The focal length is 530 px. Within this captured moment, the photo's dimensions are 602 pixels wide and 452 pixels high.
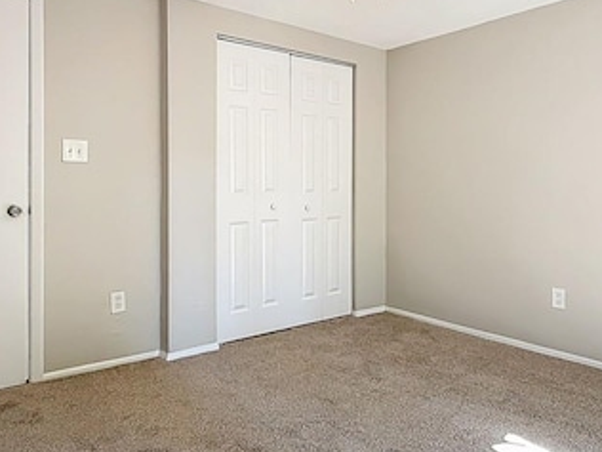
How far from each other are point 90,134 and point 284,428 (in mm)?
1975

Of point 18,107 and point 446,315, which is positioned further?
point 446,315

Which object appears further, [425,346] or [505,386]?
[425,346]

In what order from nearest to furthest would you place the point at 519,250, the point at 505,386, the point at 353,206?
the point at 505,386
the point at 519,250
the point at 353,206

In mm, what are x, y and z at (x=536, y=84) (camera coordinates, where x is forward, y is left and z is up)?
(3295, -1555, 931)

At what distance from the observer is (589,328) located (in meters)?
3.12

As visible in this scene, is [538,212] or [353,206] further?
[353,206]

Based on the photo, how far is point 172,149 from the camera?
11.1 feet

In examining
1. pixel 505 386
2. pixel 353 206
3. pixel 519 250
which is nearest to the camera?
pixel 505 386

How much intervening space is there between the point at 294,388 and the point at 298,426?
0.46 m

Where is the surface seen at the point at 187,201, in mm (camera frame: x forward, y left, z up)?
(3466, 709, 172)

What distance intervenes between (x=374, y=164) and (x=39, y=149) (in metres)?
2.51

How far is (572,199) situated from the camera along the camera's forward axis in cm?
316

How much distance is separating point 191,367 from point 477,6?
9.46 ft

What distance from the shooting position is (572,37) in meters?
3.07

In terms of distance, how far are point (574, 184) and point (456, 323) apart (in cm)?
139

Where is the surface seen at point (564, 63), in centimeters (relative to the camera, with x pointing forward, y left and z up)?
(312, -166, 102)

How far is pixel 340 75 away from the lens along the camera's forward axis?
4.21 metres

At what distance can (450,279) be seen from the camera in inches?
157

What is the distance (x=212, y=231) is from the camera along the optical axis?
3.59 metres

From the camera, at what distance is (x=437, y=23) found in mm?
3640

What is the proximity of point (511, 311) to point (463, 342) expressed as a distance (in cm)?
39

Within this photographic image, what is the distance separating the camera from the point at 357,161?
4334 millimetres
